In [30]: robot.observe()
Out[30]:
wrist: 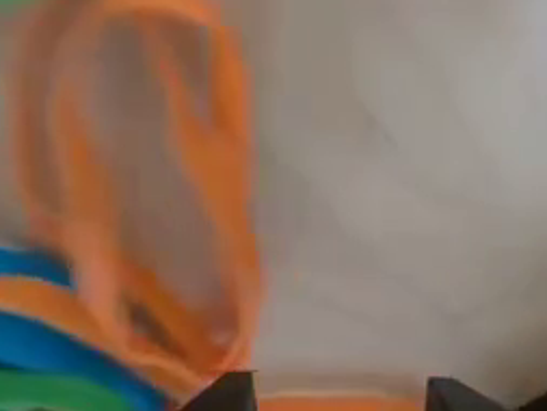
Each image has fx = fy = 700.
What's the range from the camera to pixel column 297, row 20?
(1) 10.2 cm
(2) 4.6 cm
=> (1)
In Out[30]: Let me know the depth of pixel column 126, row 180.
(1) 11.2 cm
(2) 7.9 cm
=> (1)
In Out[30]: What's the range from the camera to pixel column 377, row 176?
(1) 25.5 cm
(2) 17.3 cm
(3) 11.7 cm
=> (3)
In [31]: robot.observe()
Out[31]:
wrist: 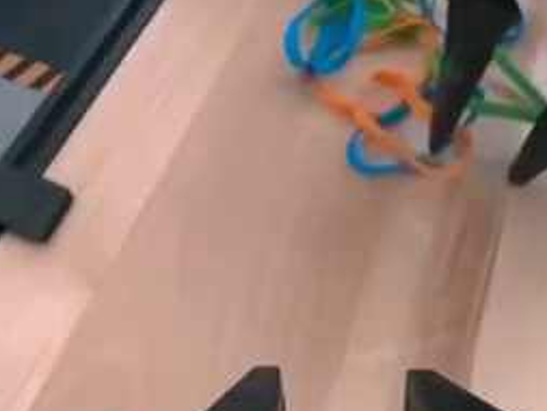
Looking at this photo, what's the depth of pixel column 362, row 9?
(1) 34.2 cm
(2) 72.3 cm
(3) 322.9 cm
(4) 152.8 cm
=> (1)
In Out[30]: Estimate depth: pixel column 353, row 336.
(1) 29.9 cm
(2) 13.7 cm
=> (2)
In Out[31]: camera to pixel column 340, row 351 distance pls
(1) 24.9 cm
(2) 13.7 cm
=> (1)
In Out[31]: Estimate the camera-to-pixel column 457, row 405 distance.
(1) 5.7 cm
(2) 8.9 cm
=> (2)
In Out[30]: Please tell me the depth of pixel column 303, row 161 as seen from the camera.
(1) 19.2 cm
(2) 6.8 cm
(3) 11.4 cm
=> (3)
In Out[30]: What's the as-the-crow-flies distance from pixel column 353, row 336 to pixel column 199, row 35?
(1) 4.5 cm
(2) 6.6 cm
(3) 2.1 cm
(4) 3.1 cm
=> (2)
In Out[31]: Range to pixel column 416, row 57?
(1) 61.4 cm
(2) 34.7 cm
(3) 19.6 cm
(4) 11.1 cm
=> (2)
